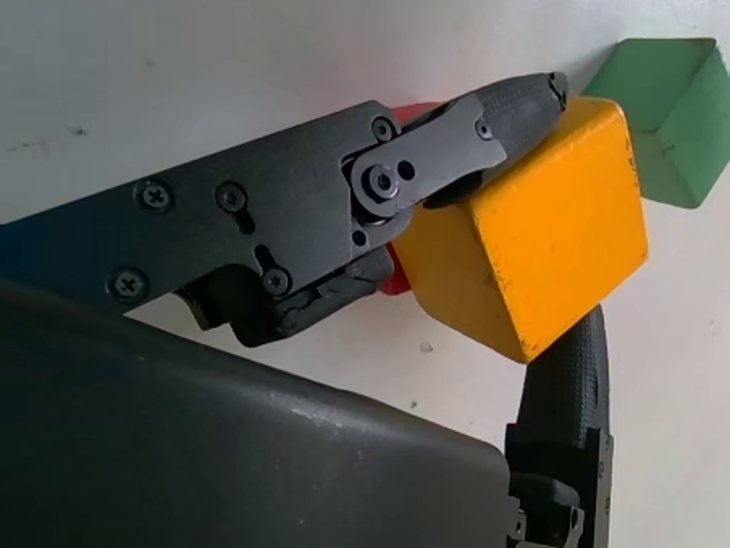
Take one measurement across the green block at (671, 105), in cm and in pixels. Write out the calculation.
True size: about 6.9 cm
Endpoints: (633, 39), (715, 180)
Size in the image = sqrt((715 - 633)^2 + (180 - 39)^2) = 163 px
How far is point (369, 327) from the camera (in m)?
0.24
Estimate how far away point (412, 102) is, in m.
0.22
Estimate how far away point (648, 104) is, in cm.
24.5
